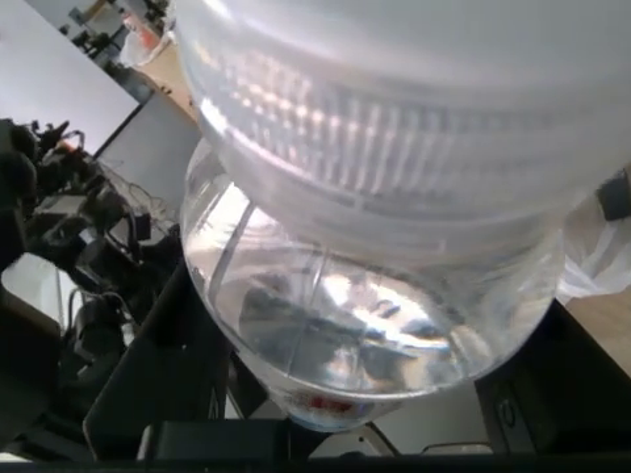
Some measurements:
Looking through the camera, the spot at pixel x=589, y=248 is about 56.1 cm away.
The spot at pixel x=588, y=315 lies at roughly 56.6 cm from the camera.
The camera sees the spot at pixel x=112, y=339 at a depth of 56.5 cm.
